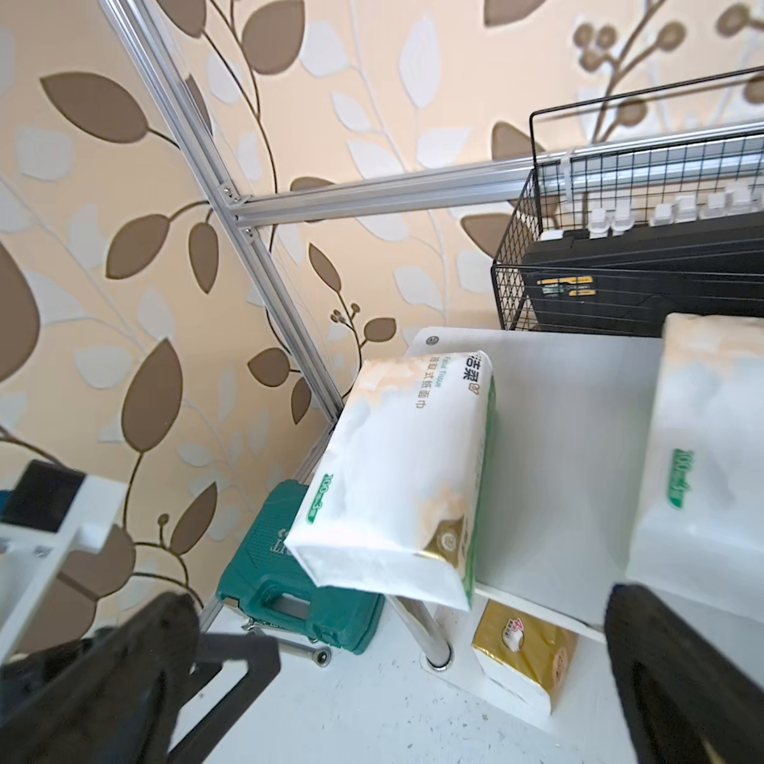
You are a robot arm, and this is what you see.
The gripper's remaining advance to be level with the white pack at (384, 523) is 86 mm.
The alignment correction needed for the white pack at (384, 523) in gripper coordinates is 3 mm to the left and 57 mm down.
